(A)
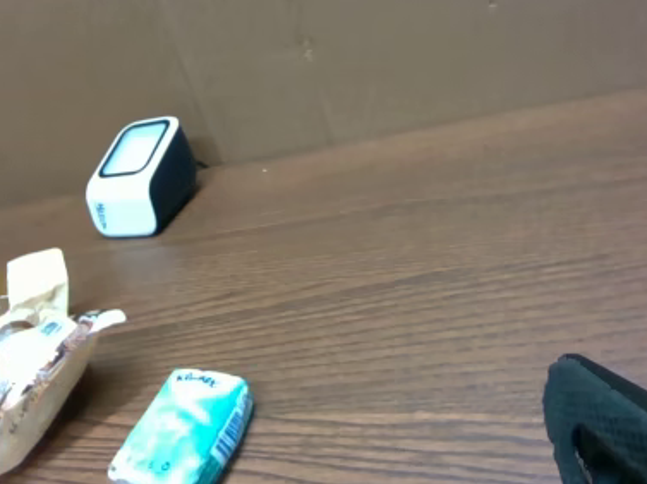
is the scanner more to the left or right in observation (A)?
left
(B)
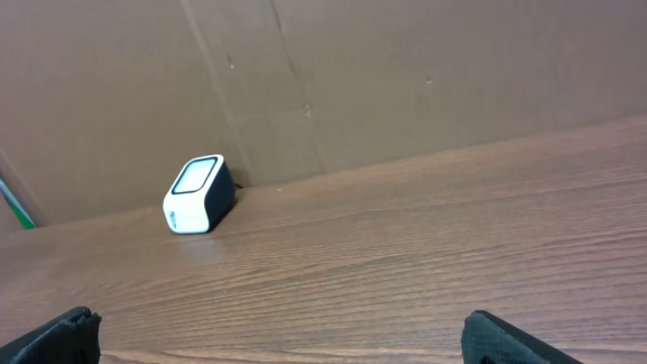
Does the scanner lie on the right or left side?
left
